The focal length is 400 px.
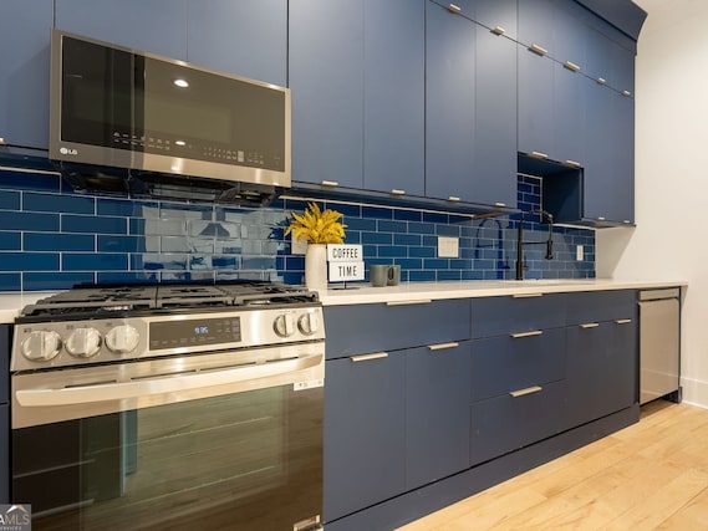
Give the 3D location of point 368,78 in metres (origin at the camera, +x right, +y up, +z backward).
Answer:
(0.07, 0.87, -1.86)

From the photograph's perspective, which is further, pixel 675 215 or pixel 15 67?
pixel 675 215

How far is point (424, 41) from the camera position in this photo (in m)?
2.03

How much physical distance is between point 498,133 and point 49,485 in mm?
2477

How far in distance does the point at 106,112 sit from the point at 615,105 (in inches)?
136

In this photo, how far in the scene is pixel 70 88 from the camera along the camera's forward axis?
1.24m

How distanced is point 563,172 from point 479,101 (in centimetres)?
113

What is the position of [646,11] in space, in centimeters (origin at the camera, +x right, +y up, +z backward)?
(224, 195, -309)

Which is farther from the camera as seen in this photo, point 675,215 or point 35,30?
point 675,215

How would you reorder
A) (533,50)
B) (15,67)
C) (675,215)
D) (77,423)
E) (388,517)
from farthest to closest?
(675,215) > (533,50) > (388,517) > (15,67) > (77,423)

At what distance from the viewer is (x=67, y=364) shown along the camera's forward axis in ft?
3.20

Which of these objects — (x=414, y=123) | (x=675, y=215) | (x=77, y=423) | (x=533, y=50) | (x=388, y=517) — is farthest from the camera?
(x=675, y=215)

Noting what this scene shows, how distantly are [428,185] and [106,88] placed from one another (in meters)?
1.43

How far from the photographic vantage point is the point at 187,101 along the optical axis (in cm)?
140

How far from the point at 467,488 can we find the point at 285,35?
6.97 ft

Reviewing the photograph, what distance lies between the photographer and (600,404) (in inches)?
95.0

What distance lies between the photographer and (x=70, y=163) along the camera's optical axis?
129 centimetres

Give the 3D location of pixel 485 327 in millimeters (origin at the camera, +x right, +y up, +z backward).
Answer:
(610, -288, -1857)

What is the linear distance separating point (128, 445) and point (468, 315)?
1.36 m

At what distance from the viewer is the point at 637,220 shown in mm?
3310

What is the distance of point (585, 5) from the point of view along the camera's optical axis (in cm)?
281

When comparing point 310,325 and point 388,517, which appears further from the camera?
point 388,517

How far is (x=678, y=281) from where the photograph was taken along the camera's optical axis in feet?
9.79
